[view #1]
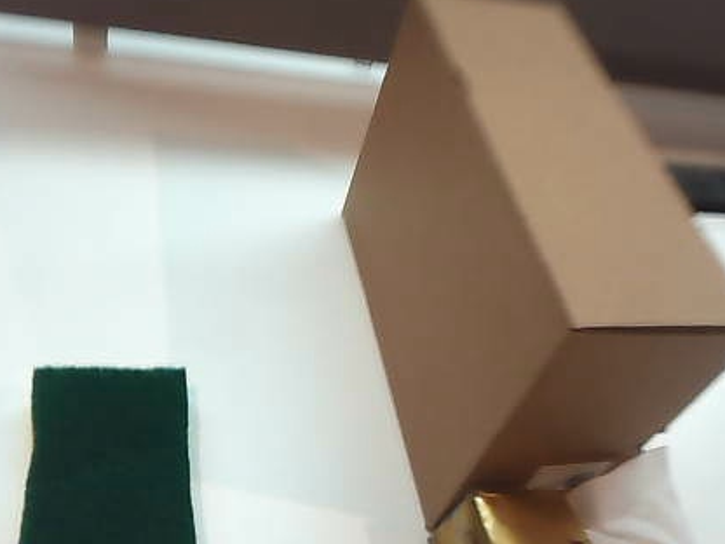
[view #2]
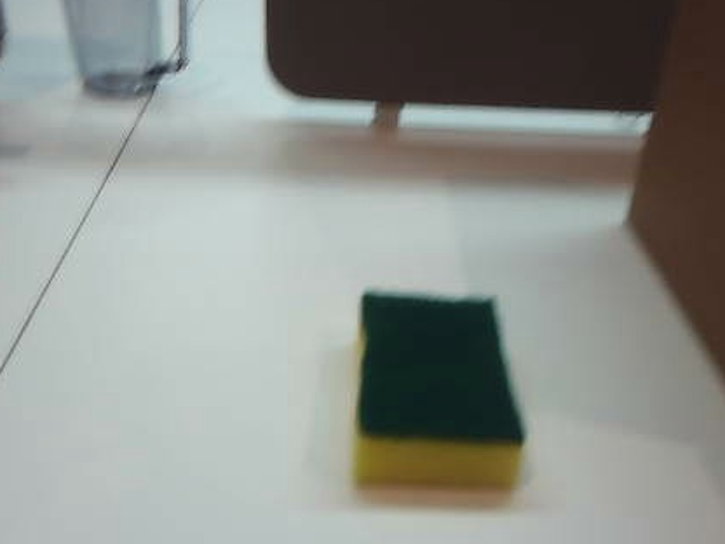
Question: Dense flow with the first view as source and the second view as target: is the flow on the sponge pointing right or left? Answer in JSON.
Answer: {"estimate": "right"}

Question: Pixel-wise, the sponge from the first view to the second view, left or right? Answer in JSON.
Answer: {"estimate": "right"}

